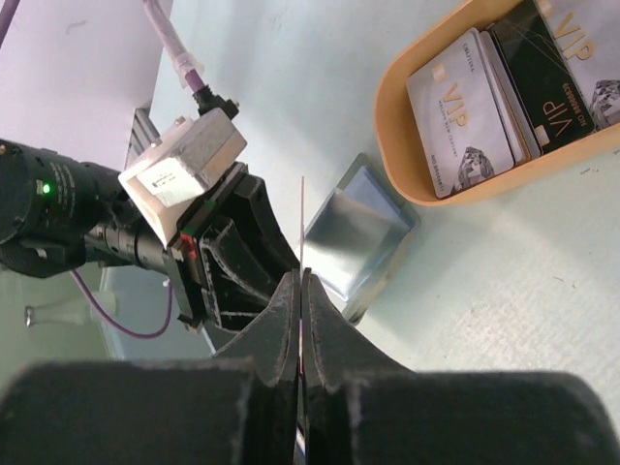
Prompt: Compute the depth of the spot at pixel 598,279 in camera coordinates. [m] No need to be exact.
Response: 0.22 metres

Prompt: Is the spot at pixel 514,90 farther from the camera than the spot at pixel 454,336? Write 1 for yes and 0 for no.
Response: 0

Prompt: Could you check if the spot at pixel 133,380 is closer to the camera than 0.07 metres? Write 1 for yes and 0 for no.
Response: 1

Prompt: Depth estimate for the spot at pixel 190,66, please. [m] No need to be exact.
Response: 0.22 metres

